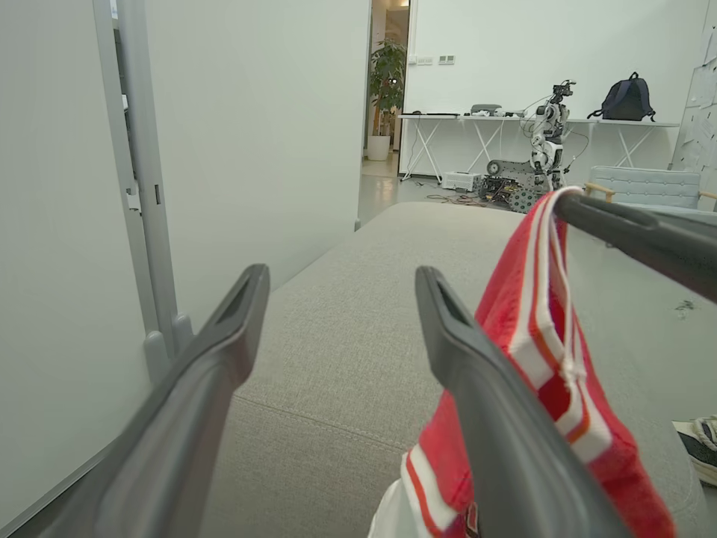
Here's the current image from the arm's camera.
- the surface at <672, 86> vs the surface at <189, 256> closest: The surface at <189, 256>
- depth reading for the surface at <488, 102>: 12.1 ft
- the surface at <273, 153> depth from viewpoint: 2.9 ft
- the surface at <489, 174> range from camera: 11.2 ft
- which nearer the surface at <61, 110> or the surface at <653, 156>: The surface at <61, 110>
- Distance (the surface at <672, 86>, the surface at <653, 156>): 1.9 ft
